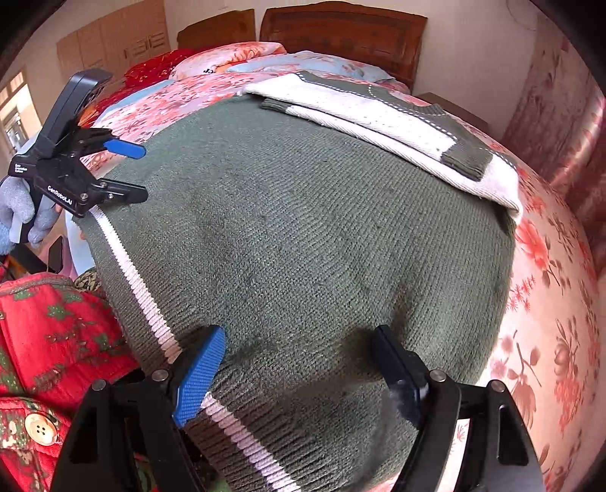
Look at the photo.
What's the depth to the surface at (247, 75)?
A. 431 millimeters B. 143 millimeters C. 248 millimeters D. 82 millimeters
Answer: A. 431 millimeters
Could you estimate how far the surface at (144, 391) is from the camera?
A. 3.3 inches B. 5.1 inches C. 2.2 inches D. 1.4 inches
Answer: C. 2.2 inches
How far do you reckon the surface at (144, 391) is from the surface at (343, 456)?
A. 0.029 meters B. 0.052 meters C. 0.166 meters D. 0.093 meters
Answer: D. 0.093 meters
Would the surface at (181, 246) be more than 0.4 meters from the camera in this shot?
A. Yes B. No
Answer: B. No
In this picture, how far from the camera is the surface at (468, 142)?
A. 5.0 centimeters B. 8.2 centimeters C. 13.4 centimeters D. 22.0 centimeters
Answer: D. 22.0 centimeters
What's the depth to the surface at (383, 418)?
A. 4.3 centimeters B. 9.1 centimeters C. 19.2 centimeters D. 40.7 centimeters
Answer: B. 9.1 centimeters
